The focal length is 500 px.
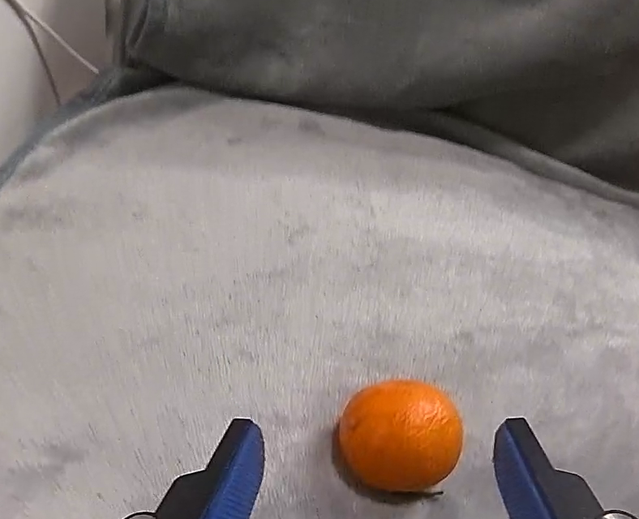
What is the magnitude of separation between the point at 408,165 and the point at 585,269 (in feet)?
0.365

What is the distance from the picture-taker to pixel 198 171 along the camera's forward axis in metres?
0.233

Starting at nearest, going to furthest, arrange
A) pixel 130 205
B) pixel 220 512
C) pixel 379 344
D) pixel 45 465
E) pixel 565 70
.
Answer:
pixel 220 512
pixel 45 465
pixel 379 344
pixel 130 205
pixel 565 70

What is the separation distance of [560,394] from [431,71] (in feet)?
0.609

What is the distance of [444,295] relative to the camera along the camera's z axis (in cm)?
20.2

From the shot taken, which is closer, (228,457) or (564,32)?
(228,457)

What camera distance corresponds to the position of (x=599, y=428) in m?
0.163

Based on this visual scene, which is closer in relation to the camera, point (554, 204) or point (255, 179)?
point (255, 179)

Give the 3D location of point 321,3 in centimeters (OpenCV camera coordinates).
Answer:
(-0.2, -14.5, 25.7)

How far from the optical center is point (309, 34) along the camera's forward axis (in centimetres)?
26.8

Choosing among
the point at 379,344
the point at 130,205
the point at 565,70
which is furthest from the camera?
the point at 565,70

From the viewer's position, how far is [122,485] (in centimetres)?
12.5

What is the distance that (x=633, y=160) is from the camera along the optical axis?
0.962 ft

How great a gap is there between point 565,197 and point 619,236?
0.042 m

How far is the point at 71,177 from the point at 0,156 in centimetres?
5.1

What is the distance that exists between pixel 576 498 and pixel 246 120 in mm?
248

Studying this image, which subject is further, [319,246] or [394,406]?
[319,246]

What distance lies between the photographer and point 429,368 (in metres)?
0.174

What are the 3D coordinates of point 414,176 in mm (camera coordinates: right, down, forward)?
(50, -45, 261)

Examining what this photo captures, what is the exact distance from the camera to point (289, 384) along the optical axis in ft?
0.526

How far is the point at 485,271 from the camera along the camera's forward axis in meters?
0.217

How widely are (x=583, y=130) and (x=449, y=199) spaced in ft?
0.430

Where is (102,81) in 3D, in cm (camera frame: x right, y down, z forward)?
(-12.9, -10.5, 26.1)
